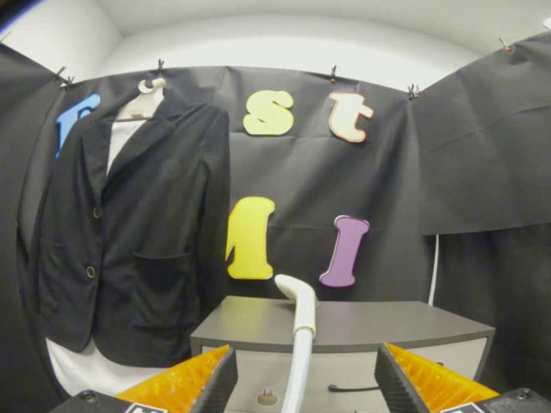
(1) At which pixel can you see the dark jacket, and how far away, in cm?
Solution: (135, 231), 43cm
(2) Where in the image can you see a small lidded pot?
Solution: not in this picture
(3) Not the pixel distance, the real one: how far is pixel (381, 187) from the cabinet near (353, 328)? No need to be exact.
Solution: ~76cm
